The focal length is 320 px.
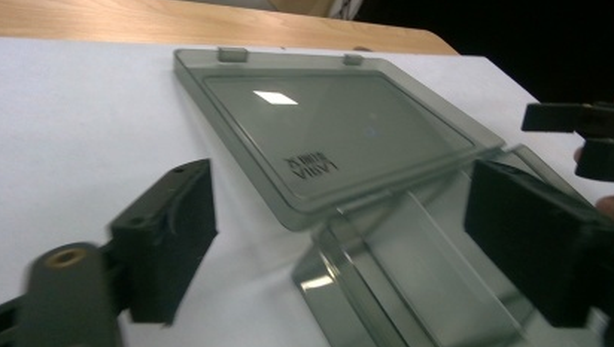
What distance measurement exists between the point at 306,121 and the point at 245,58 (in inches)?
2.40

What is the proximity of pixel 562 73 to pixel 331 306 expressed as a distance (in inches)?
42.58

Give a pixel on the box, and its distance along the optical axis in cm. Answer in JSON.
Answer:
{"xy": [409, 268], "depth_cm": 14.5}

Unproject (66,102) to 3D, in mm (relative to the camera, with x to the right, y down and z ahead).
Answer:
(-113, -34, 151)

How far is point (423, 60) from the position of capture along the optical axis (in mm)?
388

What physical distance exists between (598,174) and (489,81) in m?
0.286

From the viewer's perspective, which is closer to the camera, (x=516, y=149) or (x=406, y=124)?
(x=516, y=149)

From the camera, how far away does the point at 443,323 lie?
13.7 cm

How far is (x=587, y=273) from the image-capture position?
0.063 metres

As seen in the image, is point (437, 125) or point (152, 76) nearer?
point (152, 76)

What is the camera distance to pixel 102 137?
14.6cm

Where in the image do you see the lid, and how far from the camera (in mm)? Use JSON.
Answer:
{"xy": [342, 136], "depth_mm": 216}

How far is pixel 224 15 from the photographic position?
30.8cm

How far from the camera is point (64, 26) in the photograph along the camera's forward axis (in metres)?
0.213

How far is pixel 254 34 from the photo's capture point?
0.309 metres

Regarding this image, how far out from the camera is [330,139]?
0.209 m

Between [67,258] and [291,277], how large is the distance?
0.296 ft

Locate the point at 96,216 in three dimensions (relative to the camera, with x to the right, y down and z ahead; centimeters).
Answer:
(-8.1, 1.7, 12.3)

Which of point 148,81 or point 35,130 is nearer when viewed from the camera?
point 35,130
